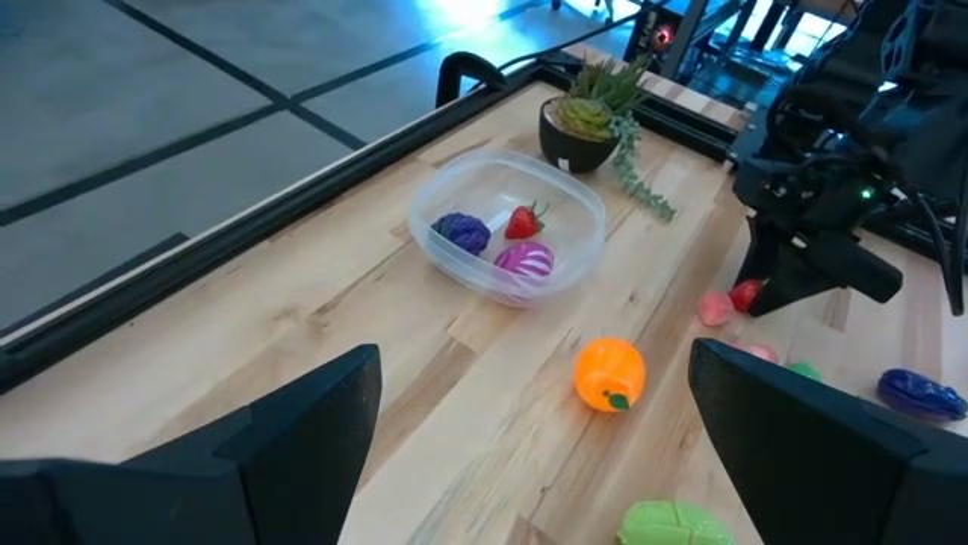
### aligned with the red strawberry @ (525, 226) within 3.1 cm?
nope

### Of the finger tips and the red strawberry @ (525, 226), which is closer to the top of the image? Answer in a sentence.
The red strawberry @ (525, 226) is nearer the top of the image than the finger tips.

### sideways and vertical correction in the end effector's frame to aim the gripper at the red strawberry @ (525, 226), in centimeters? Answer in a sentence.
In the end effector's frame, pointing the fingers straight at the red strawberry @ (525, 226) calls for a shift of 2.4 cm right and 6.0 cm down.

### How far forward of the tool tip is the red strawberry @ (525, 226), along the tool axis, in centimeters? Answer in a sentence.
The axial distance from the jaws to the red strawberry @ (525, 226) is 36.6 cm.

